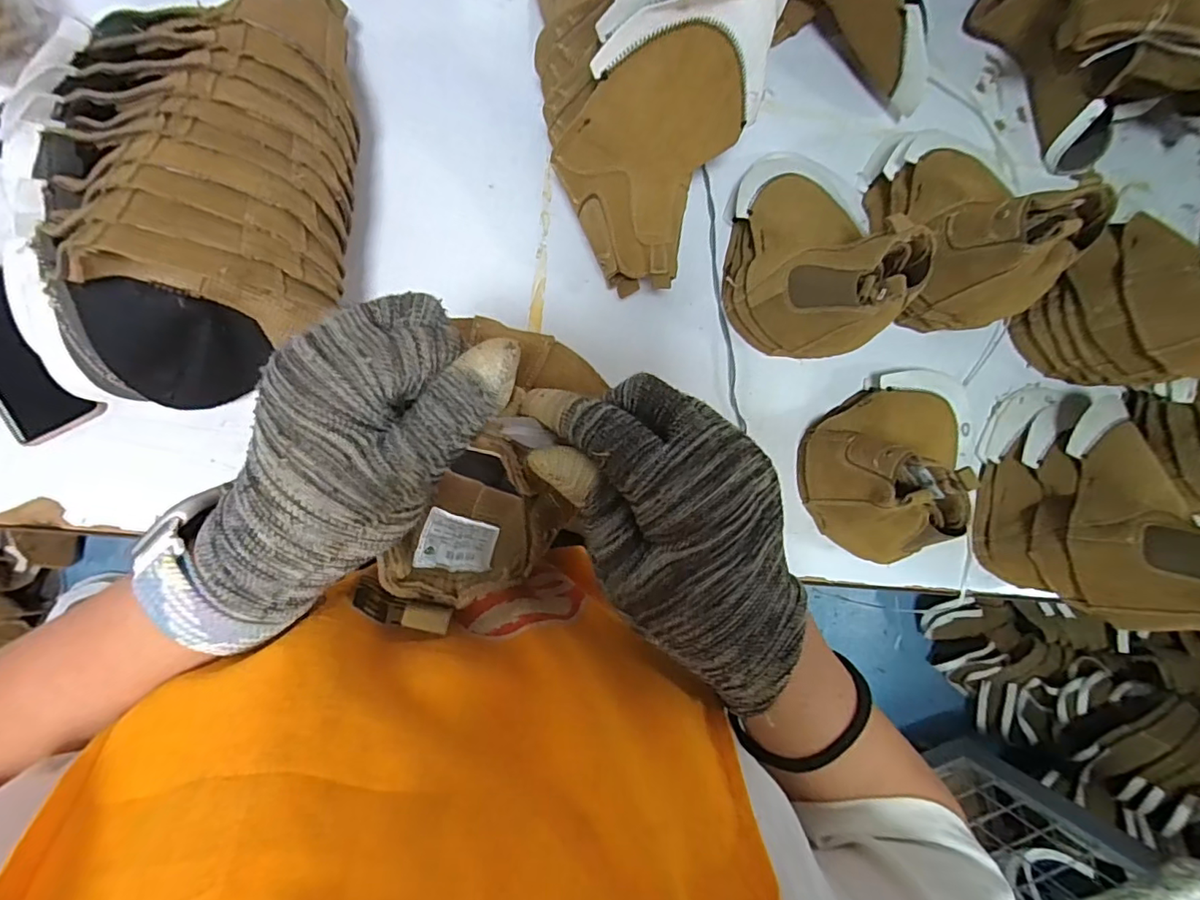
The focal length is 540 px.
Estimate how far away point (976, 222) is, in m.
0.521
